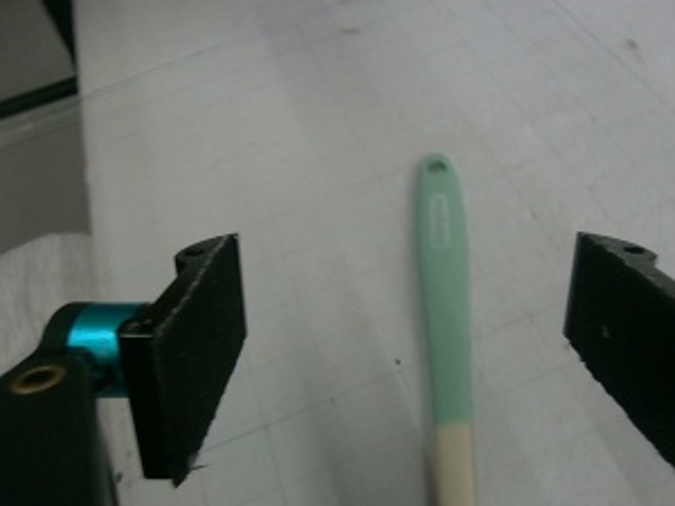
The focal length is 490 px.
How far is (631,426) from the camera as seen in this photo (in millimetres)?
142

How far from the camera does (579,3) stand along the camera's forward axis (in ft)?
0.791

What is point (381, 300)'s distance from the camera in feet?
0.580

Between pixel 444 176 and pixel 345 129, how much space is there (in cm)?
5.3

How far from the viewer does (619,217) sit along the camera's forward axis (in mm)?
177

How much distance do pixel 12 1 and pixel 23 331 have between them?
5.650ft

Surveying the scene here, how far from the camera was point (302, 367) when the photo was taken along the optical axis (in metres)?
0.169

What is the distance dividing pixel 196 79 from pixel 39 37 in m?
1.482

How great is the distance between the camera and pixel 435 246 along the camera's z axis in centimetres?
18.3

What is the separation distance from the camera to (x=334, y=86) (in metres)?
0.239

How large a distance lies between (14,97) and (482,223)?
146.1 centimetres

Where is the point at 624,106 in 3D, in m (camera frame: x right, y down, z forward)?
(0.123, -0.063, 0.203)

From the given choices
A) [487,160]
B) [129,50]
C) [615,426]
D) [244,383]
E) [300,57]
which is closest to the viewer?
[615,426]

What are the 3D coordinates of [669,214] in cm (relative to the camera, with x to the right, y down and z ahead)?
(12.2, -1.4, 17.4)

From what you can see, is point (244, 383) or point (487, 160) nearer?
point (244, 383)

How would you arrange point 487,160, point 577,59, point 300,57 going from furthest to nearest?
point 300,57, point 577,59, point 487,160

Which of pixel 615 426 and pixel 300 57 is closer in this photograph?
pixel 615 426

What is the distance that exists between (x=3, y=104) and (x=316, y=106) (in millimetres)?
1376

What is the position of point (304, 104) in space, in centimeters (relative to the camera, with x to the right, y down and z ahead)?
(-1.5, -7.2, 23.6)

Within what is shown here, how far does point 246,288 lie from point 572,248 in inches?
4.81

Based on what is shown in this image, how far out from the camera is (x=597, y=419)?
14.5cm

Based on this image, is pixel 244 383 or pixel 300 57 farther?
pixel 300 57

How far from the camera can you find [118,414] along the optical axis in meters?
0.173
